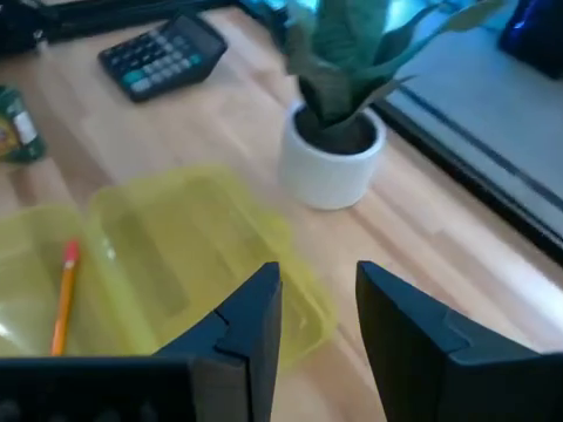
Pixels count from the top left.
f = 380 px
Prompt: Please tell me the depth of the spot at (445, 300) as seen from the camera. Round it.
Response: 0.34 metres.

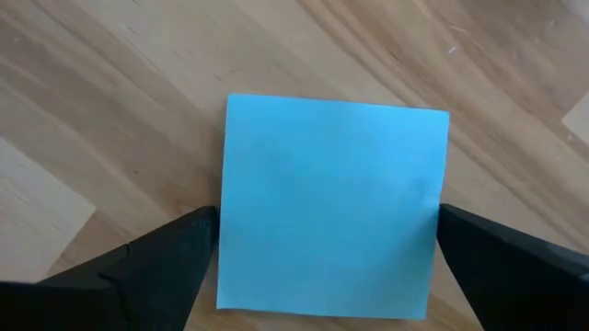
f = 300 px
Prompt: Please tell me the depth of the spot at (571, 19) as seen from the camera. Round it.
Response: 0.11 metres.

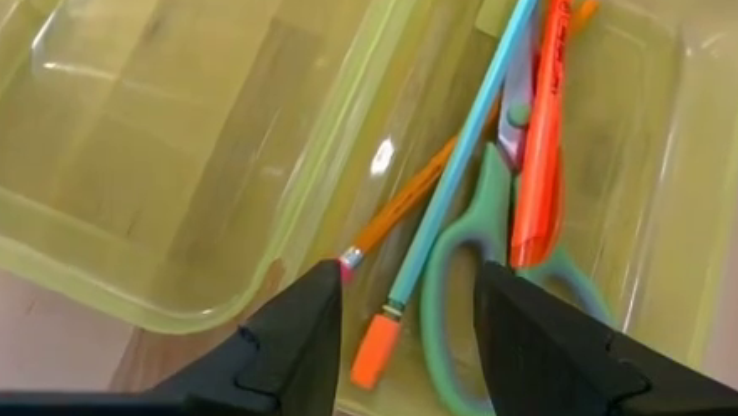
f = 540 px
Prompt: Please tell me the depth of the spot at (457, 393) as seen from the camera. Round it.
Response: 0.19 metres.

